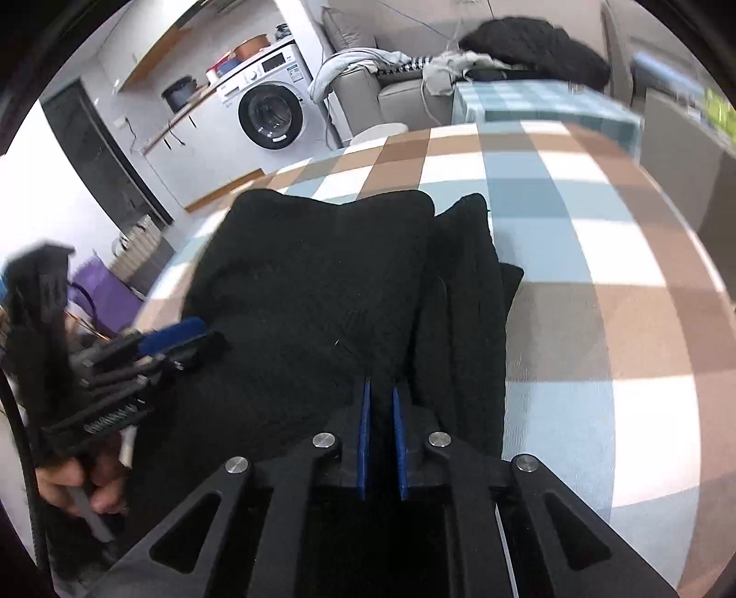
> hey which is further back, point column 319, row 472 or point column 305, row 88
Point column 305, row 88.
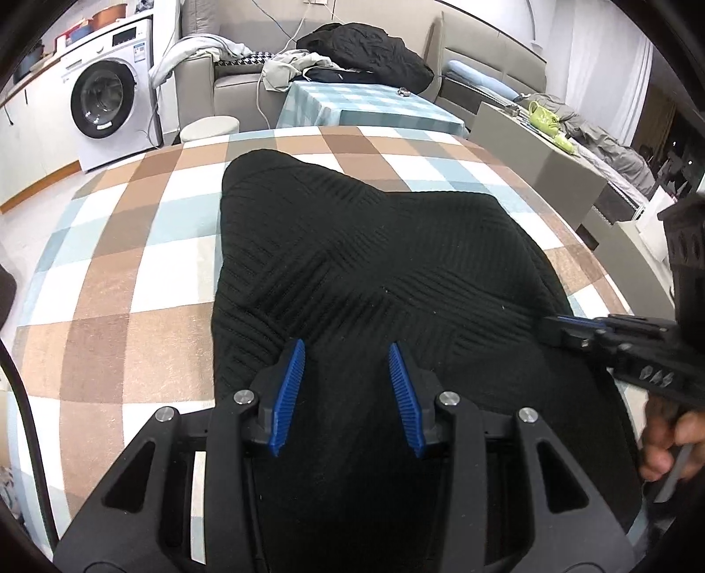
> hey which is further back, point column 396, row 93 or point column 387, row 407
Point column 396, row 93.
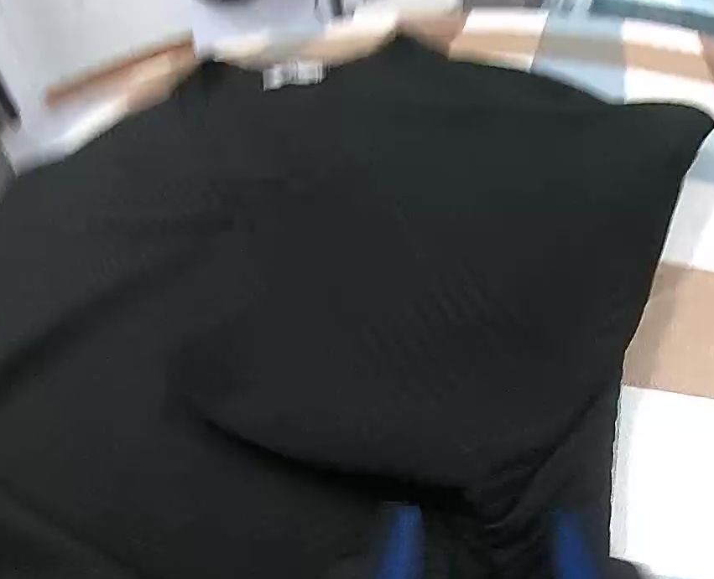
> hey which is further back, point column 424, row 152 or point column 465, row 460
Point column 424, row 152.
